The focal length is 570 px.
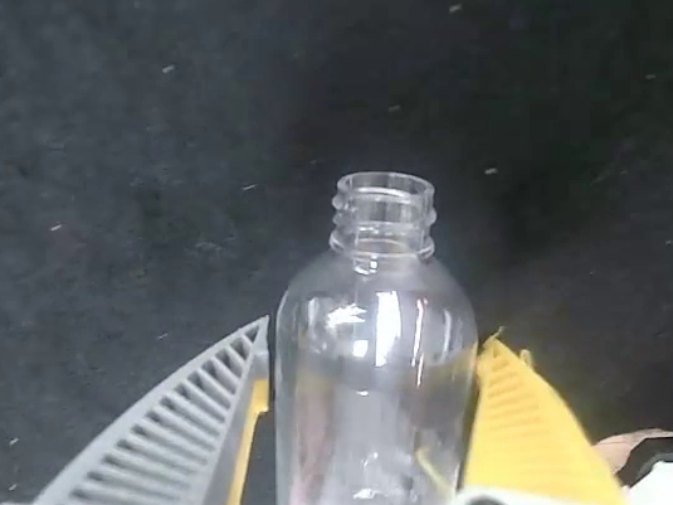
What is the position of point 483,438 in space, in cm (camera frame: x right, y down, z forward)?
(2.5, 3.2, 9.9)

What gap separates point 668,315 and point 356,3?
4.81 inches

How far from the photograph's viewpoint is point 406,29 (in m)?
0.123

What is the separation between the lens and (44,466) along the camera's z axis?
0.177m

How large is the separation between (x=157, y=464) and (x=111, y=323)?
7.3 cm

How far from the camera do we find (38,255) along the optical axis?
5.60 inches

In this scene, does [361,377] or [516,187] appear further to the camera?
[516,187]

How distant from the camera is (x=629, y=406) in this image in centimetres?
18.0

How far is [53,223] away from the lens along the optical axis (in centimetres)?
13.9

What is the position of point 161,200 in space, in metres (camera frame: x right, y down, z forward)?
(-0.042, -0.012, 0.137)

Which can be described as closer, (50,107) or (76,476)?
(76,476)

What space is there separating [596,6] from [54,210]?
0.131 m

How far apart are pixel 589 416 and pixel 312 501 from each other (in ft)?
0.349

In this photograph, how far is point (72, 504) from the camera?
8.0 centimetres

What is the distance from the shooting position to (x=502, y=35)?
0.125 m

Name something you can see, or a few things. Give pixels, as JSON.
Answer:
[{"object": "uncapped clear bottle", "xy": [374, 362]}]

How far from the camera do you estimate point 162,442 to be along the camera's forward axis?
0.093 m
